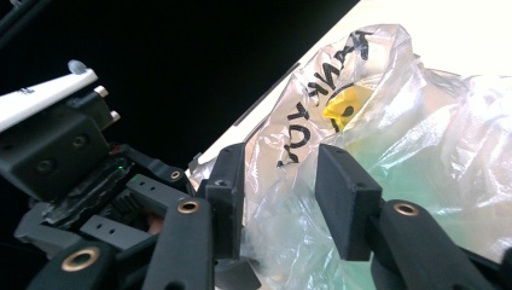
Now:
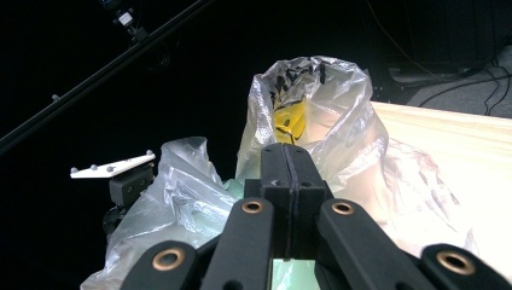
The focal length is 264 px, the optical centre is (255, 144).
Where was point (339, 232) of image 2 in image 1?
on the gripper
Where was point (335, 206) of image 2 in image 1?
on the gripper
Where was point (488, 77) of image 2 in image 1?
out of view
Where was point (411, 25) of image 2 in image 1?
out of view
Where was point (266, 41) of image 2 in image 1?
out of view
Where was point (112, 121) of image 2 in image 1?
[96, 36]
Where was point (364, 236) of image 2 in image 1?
on the gripper
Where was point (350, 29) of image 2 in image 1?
out of view
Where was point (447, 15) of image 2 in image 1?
out of view
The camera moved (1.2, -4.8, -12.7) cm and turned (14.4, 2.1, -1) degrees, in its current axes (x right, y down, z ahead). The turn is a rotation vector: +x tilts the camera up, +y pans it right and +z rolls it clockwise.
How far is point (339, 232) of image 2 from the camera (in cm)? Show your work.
Same point in image 1: it moves with the camera, so can't triangulate
Depth by eye ≈ 6.1 cm
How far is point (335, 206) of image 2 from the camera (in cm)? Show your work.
Same point in image 1: it moves with the camera, so can't triangulate
Depth by eye ≈ 7.1 cm
